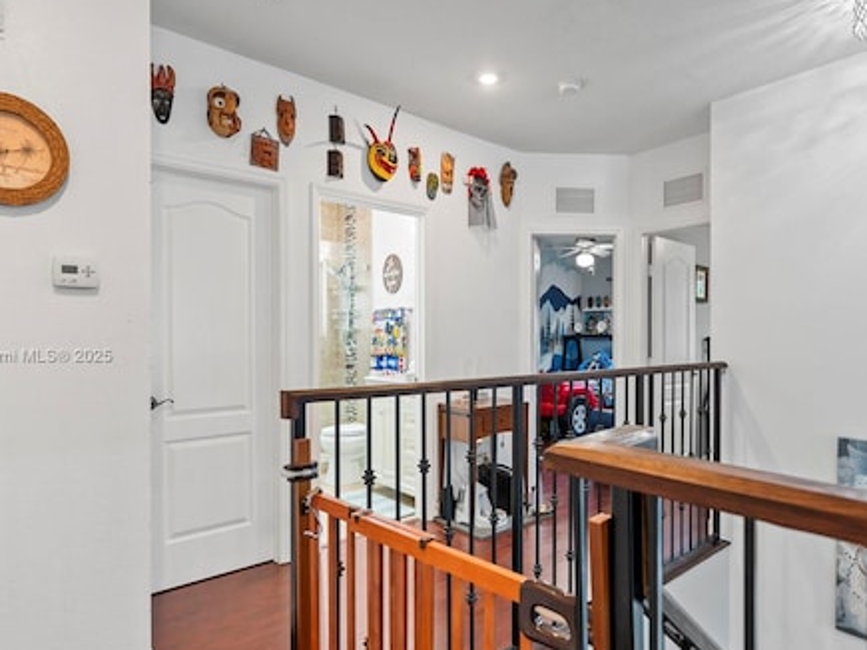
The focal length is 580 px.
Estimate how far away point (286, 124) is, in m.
3.108
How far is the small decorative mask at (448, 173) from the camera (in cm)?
394.7
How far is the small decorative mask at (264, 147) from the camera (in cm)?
302.9
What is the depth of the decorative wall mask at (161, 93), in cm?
267.8
